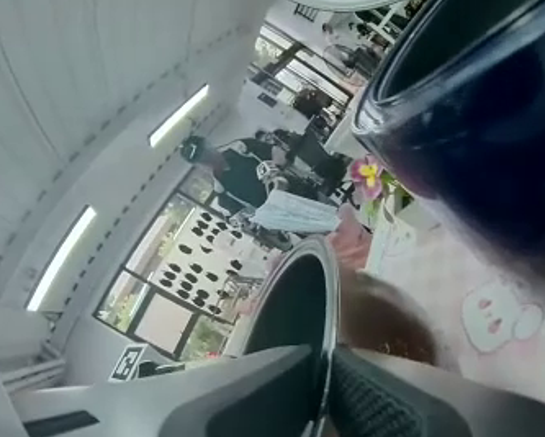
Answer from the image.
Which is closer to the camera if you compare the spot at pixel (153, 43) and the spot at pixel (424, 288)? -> spot at pixel (424, 288)
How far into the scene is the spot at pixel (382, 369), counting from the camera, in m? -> 0.08
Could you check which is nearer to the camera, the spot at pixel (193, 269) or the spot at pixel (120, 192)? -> spot at pixel (120, 192)
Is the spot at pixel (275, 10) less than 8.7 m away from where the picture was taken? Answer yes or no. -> Yes
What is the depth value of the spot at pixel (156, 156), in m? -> 3.95
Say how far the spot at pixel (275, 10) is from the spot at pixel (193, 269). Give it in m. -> 4.81
